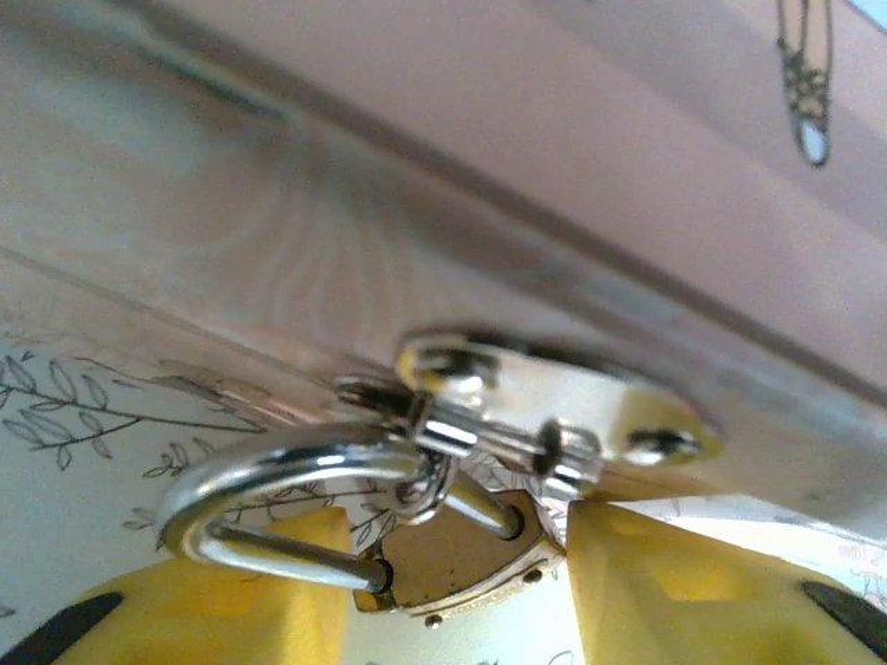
Side offset from my fingertips to the small brass padlock at (445,556)? -> Should be 0.1 inches to the left.
Guess how far the small brass padlock at (445,556) is from the lens. -> 3.6 inches from the camera.
